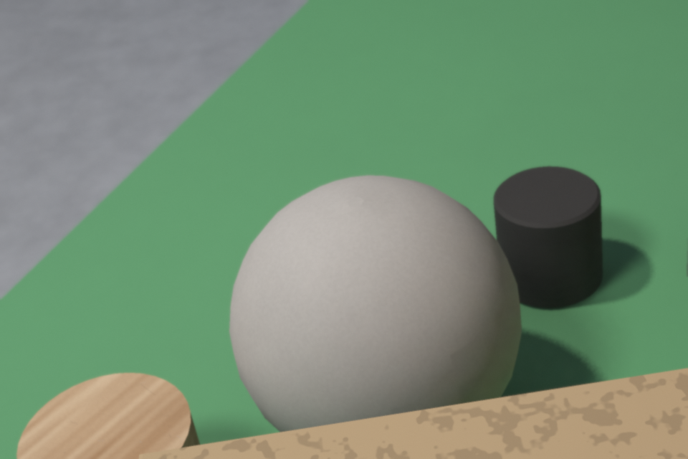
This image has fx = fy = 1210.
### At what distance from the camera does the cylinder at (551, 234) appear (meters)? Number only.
0.310

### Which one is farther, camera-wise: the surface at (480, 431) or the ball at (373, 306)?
ball at (373, 306)

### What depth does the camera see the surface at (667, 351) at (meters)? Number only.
0.305

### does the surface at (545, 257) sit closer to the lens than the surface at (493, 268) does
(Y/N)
N

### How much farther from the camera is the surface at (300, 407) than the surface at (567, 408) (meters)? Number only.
0.077

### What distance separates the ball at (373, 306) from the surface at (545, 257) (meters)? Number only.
0.083

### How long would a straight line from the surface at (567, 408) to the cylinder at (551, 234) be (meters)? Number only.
0.135

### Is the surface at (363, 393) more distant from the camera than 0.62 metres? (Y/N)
N

